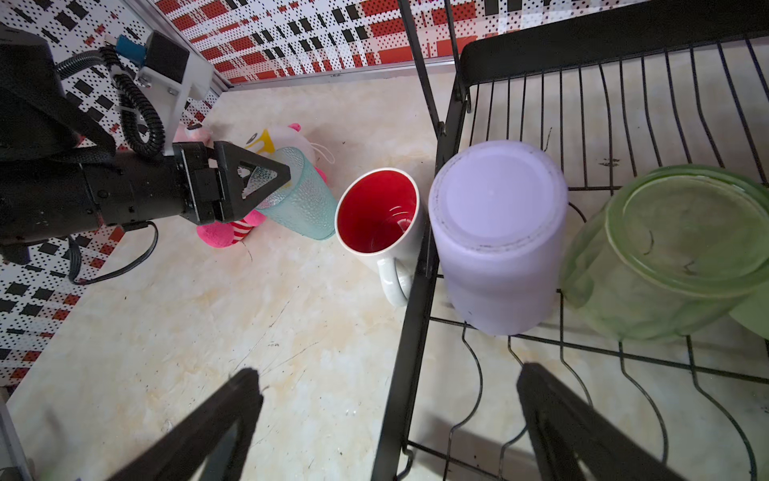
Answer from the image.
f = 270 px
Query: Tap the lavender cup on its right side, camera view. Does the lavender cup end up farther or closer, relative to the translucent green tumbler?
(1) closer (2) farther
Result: 2
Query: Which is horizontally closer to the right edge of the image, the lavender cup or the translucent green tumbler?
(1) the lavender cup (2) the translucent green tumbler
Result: 2
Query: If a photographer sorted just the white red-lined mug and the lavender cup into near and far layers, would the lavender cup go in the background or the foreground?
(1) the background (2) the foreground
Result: 2
